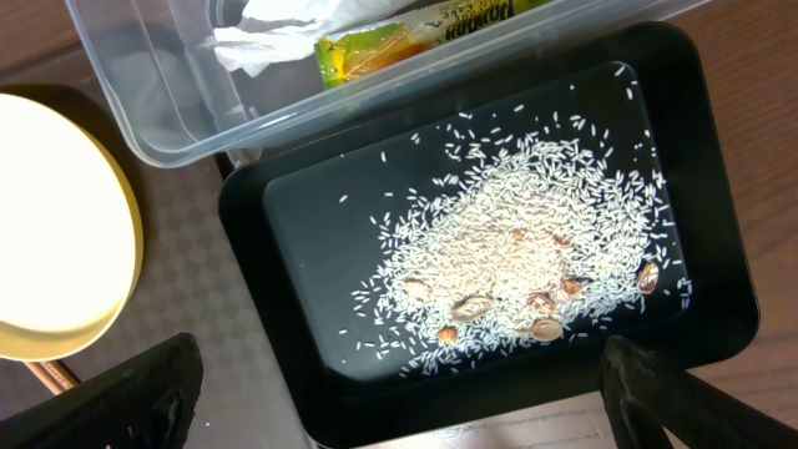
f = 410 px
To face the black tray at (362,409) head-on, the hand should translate 0.024 meters left and 0.167 meters down.
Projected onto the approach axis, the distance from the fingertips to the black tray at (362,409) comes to 0.132 meters.
